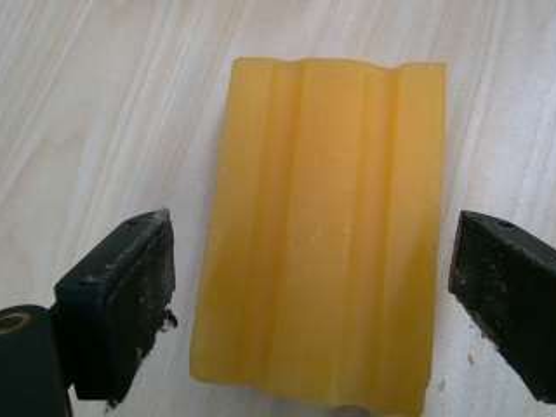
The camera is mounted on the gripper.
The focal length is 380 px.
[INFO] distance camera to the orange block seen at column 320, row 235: 11.2 cm
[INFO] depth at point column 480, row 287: 8.5 cm
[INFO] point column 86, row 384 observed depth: 6.9 cm
